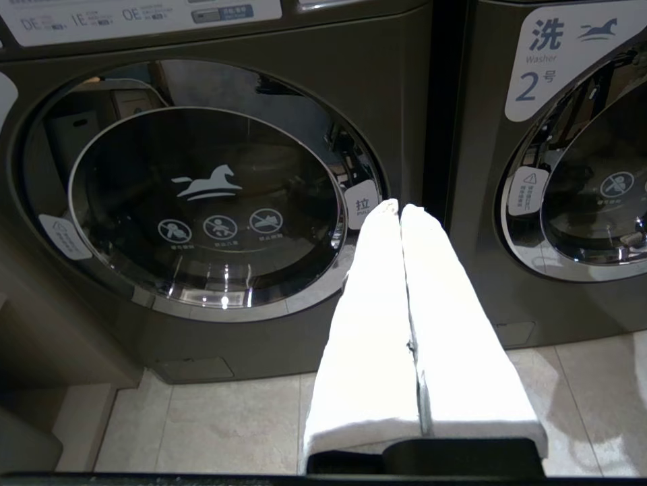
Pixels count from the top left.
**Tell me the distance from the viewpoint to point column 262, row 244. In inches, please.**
30.4 in, roughly.

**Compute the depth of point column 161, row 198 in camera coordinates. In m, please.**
0.694 m.

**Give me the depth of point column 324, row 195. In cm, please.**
Estimated at 69.5 cm.

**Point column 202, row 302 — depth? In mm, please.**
The depth is 843 mm.

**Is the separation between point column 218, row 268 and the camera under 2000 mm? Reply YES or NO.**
YES

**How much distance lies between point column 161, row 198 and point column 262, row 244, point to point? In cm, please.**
roughly 17.6 cm

